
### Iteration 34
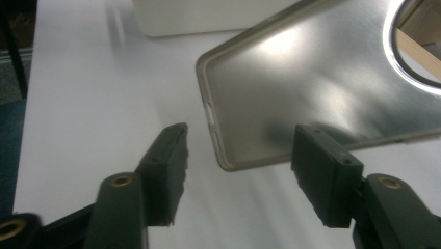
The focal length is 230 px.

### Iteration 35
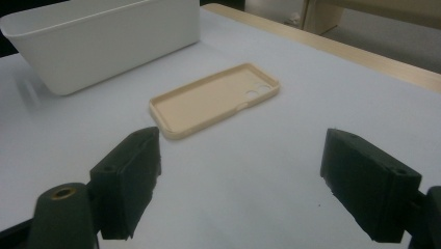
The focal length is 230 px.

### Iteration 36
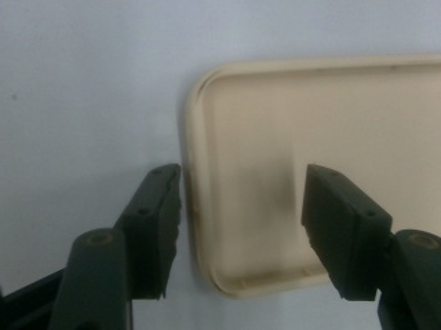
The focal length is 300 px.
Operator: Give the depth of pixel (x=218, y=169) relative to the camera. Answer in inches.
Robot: 4.3 in or so.
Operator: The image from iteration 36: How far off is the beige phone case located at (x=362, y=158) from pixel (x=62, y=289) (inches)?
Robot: Around 4.4 in.
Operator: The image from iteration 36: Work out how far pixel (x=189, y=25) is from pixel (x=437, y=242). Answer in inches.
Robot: Just about 3.7 in.
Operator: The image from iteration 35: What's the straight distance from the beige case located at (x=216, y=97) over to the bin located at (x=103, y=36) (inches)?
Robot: It comes to 7.1 in.
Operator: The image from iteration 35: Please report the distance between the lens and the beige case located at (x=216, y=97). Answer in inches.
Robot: Somewhere near 12.1 in.
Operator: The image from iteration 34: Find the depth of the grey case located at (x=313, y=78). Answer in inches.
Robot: Depth: 5.0 in.
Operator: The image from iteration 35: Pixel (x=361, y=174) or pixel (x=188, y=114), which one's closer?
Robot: Should be pixel (x=361, y=174).
